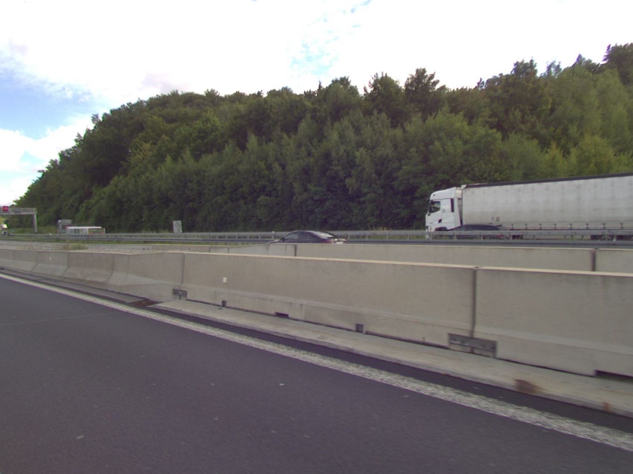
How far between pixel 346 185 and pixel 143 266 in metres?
41.0

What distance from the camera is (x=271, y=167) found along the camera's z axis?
59.1 m

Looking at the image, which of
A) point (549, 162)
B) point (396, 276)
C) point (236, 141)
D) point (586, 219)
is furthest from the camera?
point (236, 141)

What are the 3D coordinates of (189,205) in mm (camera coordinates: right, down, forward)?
(-20843, -4997, 70982)

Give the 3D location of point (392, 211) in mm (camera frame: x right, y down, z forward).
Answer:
(7744, -2574, 44988)

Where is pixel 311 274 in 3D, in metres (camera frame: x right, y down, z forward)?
(-0.08, 0.54, 6.45)

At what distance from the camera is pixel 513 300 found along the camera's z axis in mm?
4566

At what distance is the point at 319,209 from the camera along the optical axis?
50.5 meters

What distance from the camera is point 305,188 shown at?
179 ft

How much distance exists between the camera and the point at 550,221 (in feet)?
84.0

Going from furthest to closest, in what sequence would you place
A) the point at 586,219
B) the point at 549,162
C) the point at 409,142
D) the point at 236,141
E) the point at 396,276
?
1. the point at 236,141
2. the point at 409,142
3. the point at 549,162
4. the point at 586,219
5. the point at 396,276

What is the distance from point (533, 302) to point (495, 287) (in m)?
0.40

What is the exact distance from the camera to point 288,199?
5528cm

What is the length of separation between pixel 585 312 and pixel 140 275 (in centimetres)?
888

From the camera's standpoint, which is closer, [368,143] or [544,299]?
[544,299]

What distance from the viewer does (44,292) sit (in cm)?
1105

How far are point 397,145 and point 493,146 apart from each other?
1098cm

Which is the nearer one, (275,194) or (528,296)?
(528,296)

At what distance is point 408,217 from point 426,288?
3994 cm

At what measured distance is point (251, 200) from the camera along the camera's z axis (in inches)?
2419

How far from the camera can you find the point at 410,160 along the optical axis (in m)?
47.1

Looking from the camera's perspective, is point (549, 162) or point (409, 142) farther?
point (409, 142)

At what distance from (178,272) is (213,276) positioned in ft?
3.88
